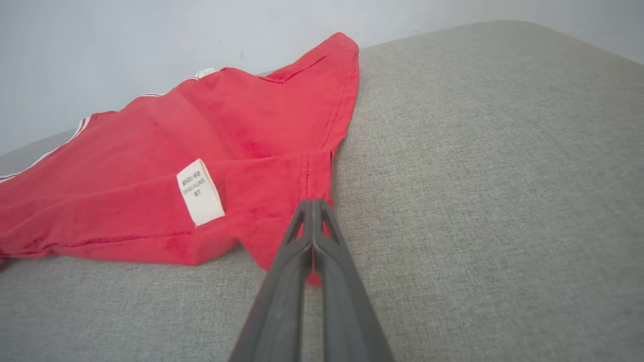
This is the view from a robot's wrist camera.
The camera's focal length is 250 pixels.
Query: Is the label at pixel (199,192) more distant from the camera than 8 cm? (Y/N)
Result: Y
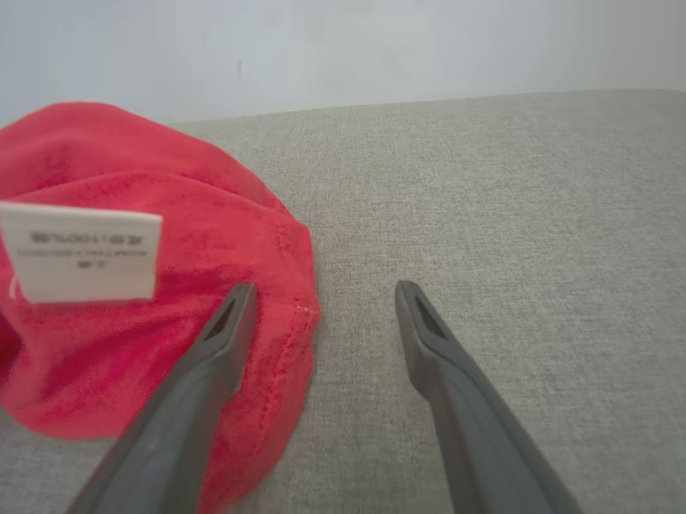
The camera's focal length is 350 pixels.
Query: Is the spot at pixel (269,312) more distant from the camera than 23 cm? (Y/N)
Result: N
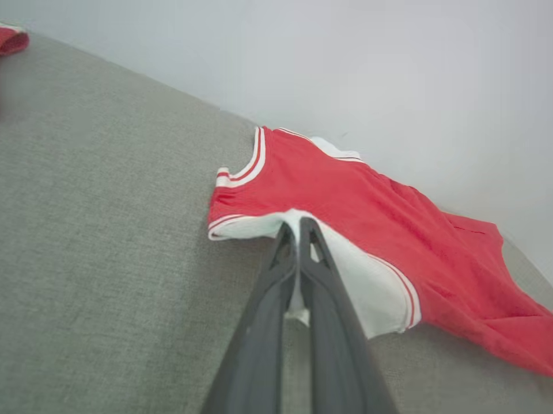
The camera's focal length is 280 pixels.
Query: Is the spot at pixel (458,192) more distant from the camera than 90 cm? (Y/N)
Result: N
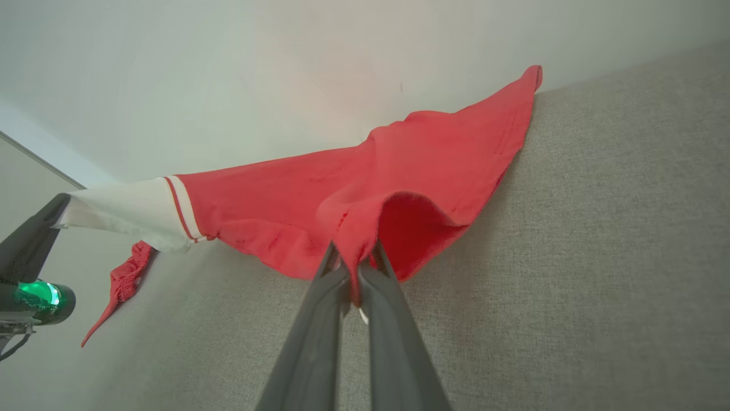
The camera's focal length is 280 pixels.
Query: Is the spot at pixel (227,67) more distant from the camera than 22 cm? (Y/N)
Result: Y
